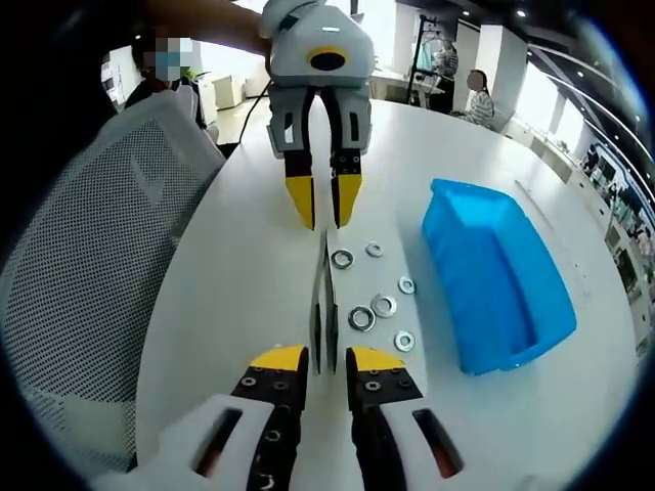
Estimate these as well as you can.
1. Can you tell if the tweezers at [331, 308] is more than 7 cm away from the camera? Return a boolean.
true
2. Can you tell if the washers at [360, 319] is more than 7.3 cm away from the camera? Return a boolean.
true
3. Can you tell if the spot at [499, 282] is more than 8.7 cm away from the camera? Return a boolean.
true
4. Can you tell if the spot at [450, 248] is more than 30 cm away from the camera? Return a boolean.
false
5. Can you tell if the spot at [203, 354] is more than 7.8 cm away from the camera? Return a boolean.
true
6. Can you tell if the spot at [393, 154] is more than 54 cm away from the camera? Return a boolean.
false
